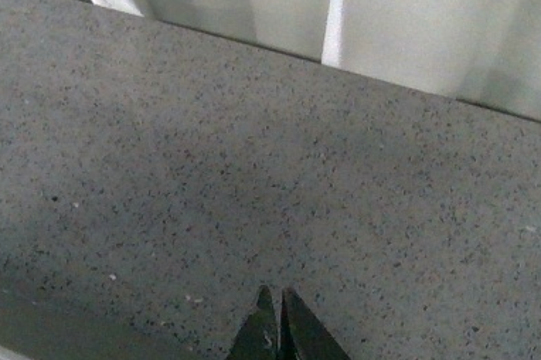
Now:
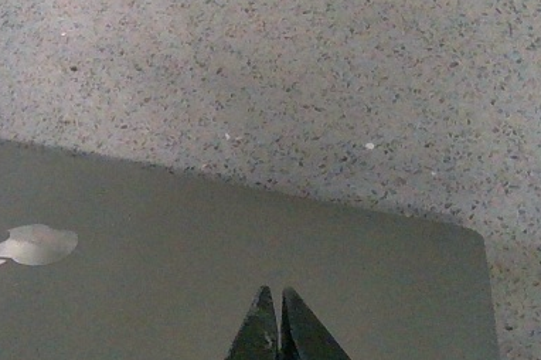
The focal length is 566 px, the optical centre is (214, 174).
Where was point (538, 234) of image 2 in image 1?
out of view
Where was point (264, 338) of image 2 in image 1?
on the gripper
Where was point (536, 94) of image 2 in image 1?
[462, 307]
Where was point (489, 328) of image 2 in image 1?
out of view
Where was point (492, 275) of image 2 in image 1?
out of view
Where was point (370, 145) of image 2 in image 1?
hidden
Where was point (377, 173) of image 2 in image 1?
hidden
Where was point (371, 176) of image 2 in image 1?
out of view
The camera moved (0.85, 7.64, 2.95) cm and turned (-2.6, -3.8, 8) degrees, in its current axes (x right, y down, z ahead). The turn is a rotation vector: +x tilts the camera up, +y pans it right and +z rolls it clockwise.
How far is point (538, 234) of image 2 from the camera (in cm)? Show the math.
In image 1: out of view, so can't triangulate
Estimated depth ≈ 24.3 cm
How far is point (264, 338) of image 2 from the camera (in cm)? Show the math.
In image 1: it moves with the camera, so can't triangulate
Estimated depth ≈ 8.2 cm
